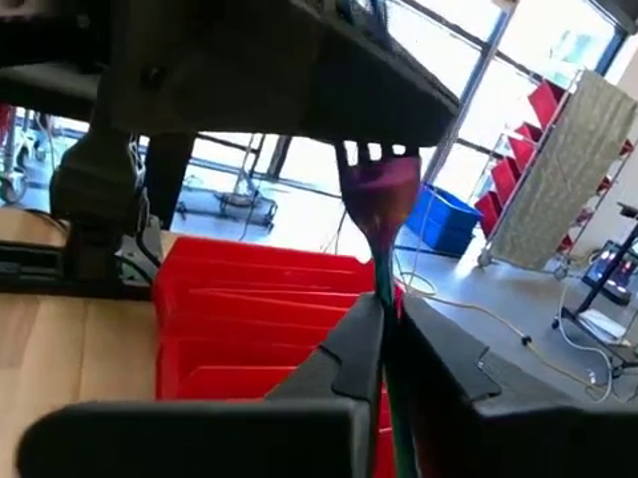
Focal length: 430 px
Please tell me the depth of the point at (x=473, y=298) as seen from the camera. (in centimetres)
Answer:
It's 301.2 cm away.
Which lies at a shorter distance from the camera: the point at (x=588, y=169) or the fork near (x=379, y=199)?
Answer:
That's the fork near (x=379, y=199).
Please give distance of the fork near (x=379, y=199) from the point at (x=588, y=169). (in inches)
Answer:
My estimate is 166.7 in.
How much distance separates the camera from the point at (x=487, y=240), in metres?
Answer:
About 3.686 m from the camera.
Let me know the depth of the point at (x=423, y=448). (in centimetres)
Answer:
About 7.9 cm.
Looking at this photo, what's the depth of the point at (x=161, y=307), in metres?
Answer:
I'd estimate 0.467 m.
